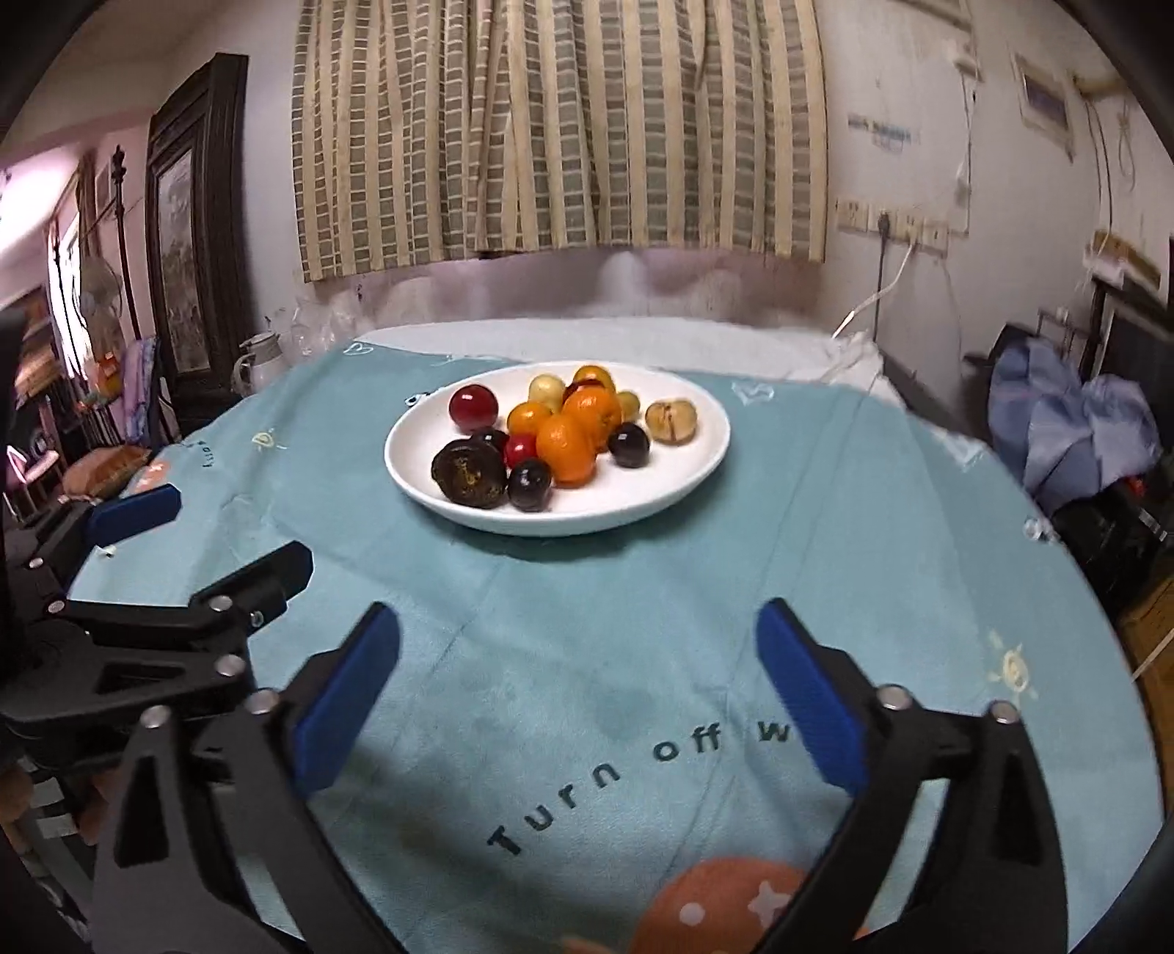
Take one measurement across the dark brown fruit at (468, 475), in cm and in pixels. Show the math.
Physical size ≈ 4.5 cm
Opposite edges: (435, 482), (505, 468)
Size in pixels = √((505 − 435)² + (482 − 468)²) = 71 px
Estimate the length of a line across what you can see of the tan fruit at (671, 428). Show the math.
Physical size ≈ 3.5 cm
Opposite edges: (671, 399), (671, 445)
Size in pixels = 445 − 399 = 46 px
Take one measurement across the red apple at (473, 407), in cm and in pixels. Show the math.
Physical size ≈ 4.1 cm
Opposite edges: (451, 419), (495, 397)
Size in pixels = √((495 − 451)² + (419 − 397)²) = 49 px
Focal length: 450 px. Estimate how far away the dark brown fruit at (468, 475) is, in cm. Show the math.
Depth = focal length × physical size / size in pixels = 450 × 4.5 / 71 = 28.5 cm
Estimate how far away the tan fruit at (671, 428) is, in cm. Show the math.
Depth = focal length × physical size / size in pixels = 450 × 3.5 / 46 = 34.2 cm
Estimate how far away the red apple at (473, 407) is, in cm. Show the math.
Depth = focal length × physical size / size in pixels = 450 × 4.1 / 49 = 37.7 cm
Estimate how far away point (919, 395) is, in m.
0.44
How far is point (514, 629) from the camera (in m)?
0.21
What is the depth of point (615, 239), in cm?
98.9
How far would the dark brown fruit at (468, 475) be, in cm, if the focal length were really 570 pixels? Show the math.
Depth = focal length × physical size / size in pixels = 570 × 4.5 / 71 = 36.1 cm
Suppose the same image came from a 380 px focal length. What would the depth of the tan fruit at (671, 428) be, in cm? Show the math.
Depth = focal length × physical size / size in pixels = 380 × 3.5 / 46 = 28.9 cm
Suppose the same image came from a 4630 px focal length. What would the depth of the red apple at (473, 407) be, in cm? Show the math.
Depth = focal length × physical size / size in pixels = 4630 × 4.1 / 49 = 387.4 cm
